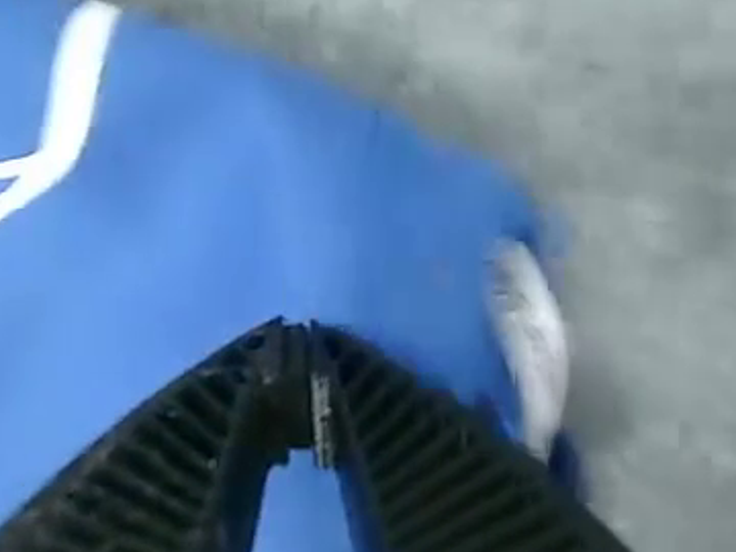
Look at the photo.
<question>Give me the range from the camera to point <403, 544>. I need it in centimetres.</question>
<answer>Approximately 9.3 cm.</answer>
<question>Is point <659, 409> nearer to the point the photo was taken from than point <518, 46>?</question>
<answer>nope</answer>
<question>Could you estimate how far point <638, 227> is from the camera (centimetres)?</question>
<answer>Its depth is about 16.1 cm.</answer>
<question>what is distance of point <598, 448> to the camera
I need it in centimetres.</question>
<answer>About 18.3 cm from the camera.</answer>
<question>What's the distance from my viewpoint to point <655, 366> (centimetres)?</question>
<answer>Depth: 17.4 cm.</answer>
<question>what is distance between point <659, 409> and point <232, 475>
I need it in centimetres.</question>
<answer>I'd say 10.1 cm.</answer>
<question>Measure how far point <638, 227> and point <403, 544> are from each other. I need it in centimetres.</question>
<answer>I'd say 8.8 cm.</answer>
<question>camera to point <232, 475> distance pls
I need it in centimetres.</question>
<answer>Its depth is about 10.5 cm.</answer>
